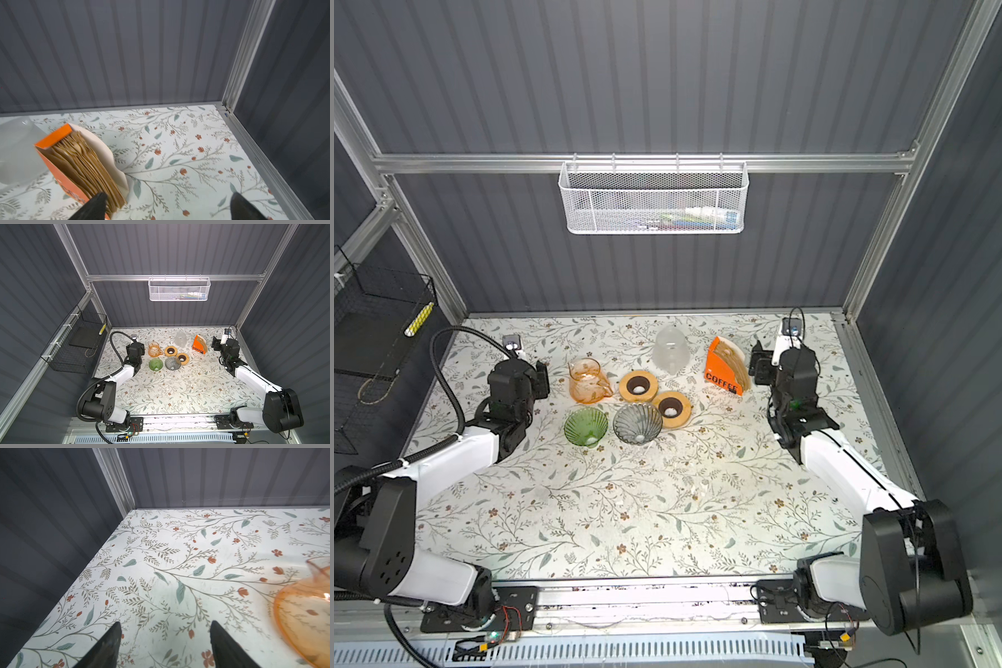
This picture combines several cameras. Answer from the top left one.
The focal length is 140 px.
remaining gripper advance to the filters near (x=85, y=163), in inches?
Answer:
~3.9 in.
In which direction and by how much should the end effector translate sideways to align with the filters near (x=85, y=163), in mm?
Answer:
Left by 123 mm.
